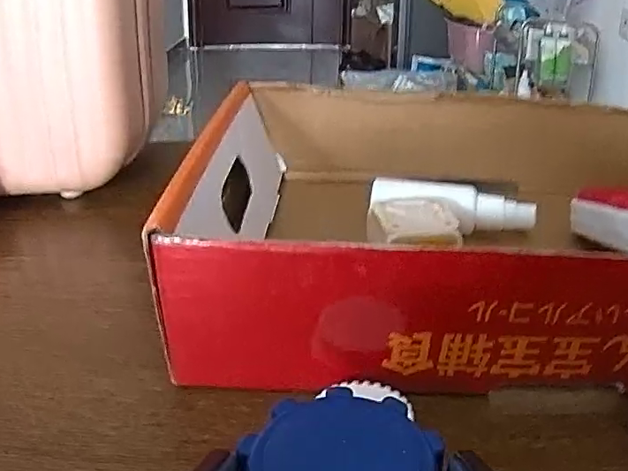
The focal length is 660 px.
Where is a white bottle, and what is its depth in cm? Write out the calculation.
Pixel: (479, 210)
Opposite edges: (373, 183), (531, 228)
Apparent size = sqrt((531 - 373)^2 + (228 - 183)^2) = 164 px
True size: about 9.7 cm
Depth = focal length * true size / apparent size = 660 * 9.7 / 164 = 39.0 cm
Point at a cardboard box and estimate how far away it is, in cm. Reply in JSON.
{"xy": [272, 291], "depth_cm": 23.6}
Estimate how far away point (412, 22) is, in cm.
273.7
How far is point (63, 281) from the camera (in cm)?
33.6
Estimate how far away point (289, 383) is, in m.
0.262
